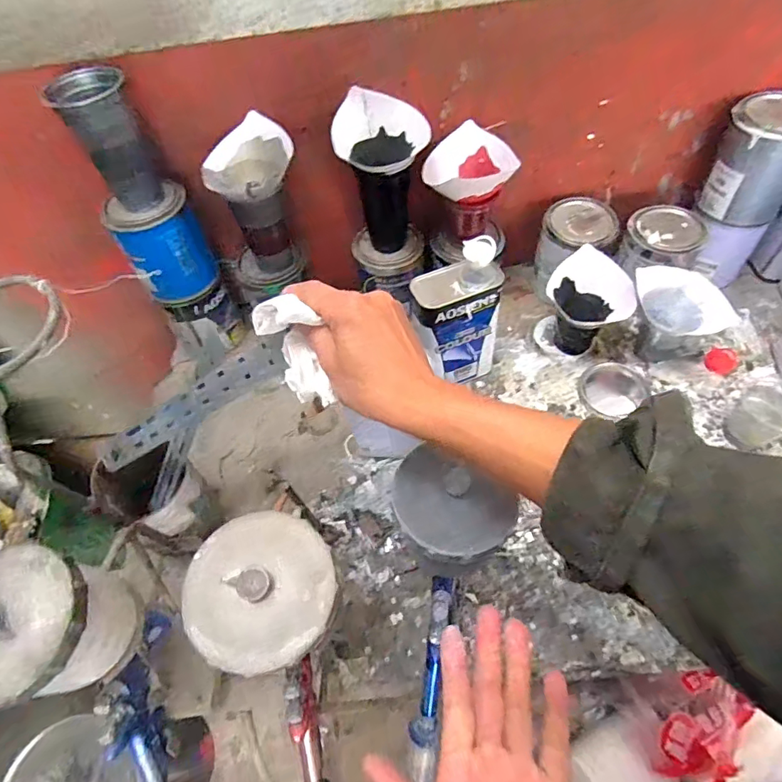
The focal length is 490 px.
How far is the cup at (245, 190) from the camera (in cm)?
66.2
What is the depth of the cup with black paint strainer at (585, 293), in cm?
72.9
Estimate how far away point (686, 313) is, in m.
0.664
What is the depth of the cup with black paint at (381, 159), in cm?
67.2
